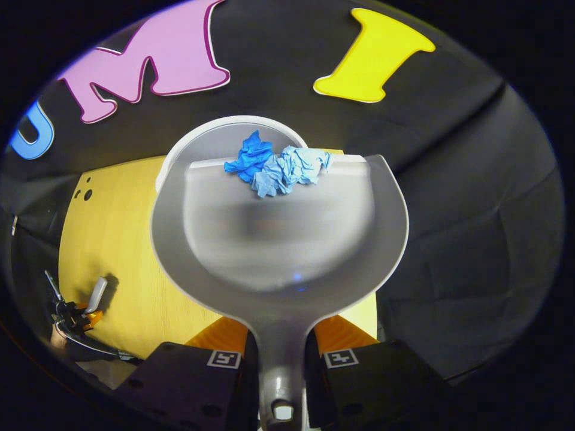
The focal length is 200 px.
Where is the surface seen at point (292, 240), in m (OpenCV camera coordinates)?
(0.004, 0.024, 0.162)

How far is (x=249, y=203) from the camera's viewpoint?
0.567ft

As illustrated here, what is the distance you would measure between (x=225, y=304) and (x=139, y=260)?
0.367m

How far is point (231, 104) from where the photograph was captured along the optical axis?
1.012 ft

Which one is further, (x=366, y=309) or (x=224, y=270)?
(x=366, y=309)

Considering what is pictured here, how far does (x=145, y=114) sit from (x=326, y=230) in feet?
1.481

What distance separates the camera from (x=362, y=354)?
0.058 metres

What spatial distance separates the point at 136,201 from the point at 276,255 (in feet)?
1.485

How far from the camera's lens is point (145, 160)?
444 mm

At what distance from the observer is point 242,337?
85 millimetres

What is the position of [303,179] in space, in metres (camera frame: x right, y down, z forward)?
(0.015, -0.038, 0.174)

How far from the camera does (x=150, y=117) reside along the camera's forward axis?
29.0cm

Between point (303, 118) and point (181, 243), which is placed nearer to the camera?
point (181, 243)

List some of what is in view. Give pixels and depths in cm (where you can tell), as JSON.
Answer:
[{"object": "white ribbed garbage bin", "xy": [204, 135]}, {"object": "broom", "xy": [95, 297]}, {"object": "grey dustpan", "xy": [276, 251], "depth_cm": 15.9}]

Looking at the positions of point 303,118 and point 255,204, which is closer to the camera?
point 255,204

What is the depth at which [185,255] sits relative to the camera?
14.3 centimetres

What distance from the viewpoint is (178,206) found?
0.537 feet

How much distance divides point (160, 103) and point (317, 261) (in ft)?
1.420
